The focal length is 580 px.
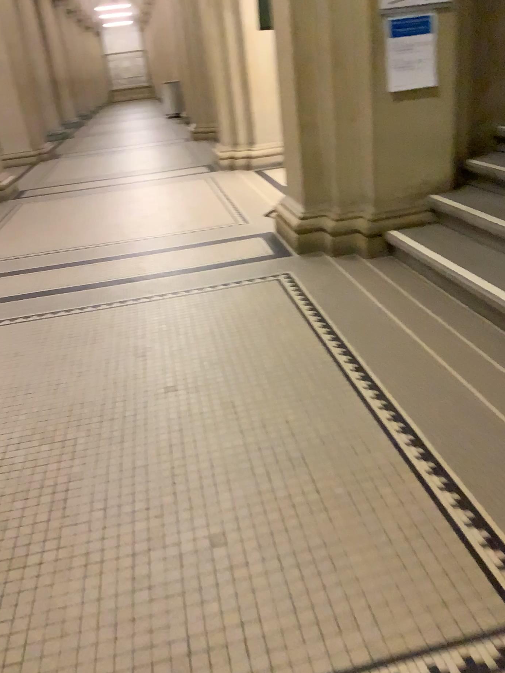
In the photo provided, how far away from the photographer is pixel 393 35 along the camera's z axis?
128 inches

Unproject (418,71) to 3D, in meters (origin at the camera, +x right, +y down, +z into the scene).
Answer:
(0.96, -1.54, 3.35)

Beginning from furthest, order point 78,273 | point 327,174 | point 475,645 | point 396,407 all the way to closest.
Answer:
point 78,273 → point 327,174 → point 396,407 → point 475,645

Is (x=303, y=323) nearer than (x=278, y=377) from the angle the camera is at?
No

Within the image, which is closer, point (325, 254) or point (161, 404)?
point (161, 404)

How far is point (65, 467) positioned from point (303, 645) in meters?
1.08

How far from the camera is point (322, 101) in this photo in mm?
3672

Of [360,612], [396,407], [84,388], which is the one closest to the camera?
[360,612]

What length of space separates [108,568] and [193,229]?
3.69 metres

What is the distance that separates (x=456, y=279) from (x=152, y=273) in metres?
2.05

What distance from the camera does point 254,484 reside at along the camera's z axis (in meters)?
1.86

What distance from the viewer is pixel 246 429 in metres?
2.15

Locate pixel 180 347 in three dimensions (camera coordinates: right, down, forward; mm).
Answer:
(-357, 54, 2865)

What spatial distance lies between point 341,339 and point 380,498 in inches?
43.8

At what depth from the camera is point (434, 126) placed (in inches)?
137

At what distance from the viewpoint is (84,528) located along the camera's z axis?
5.74ft

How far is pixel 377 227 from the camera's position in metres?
3.78

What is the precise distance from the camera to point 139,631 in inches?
55.1

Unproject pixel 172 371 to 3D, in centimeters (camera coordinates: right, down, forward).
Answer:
(-37, 16, 264)

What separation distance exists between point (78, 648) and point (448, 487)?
110 centimetres

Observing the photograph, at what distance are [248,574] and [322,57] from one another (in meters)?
3.15

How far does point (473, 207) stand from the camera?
337 cm

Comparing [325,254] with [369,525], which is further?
[325,254]
